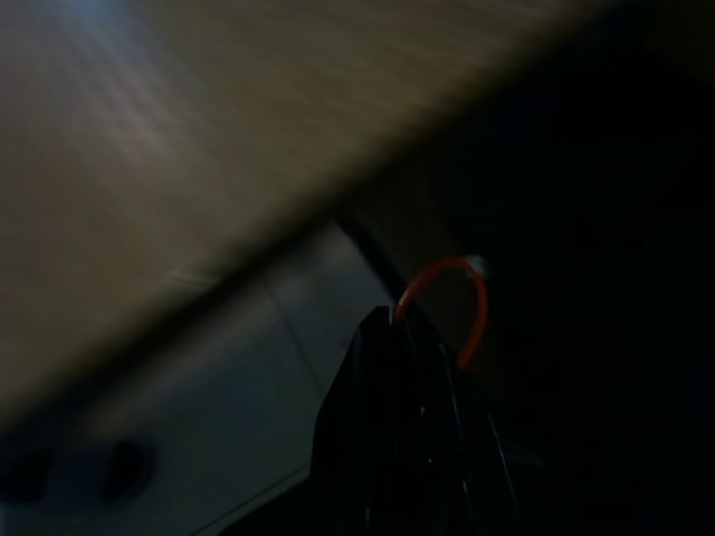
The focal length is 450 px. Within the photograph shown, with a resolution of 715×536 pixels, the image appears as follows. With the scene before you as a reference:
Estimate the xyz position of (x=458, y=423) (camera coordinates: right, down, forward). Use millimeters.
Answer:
(16, 25, 73)

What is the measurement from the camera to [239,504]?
27.68 inches

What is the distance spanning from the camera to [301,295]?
829mm

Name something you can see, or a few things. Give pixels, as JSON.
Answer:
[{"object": "orange key ring", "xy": [472, 299]}]

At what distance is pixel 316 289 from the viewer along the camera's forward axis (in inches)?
32.60

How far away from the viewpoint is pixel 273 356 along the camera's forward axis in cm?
79.4

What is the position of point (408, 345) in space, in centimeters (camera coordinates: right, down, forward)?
(1.0, 1.5, 8.8)

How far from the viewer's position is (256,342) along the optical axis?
808 millimetres

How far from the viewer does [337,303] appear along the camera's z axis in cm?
81.0

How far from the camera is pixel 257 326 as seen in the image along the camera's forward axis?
818 millimetres

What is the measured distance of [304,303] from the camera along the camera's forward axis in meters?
0.822
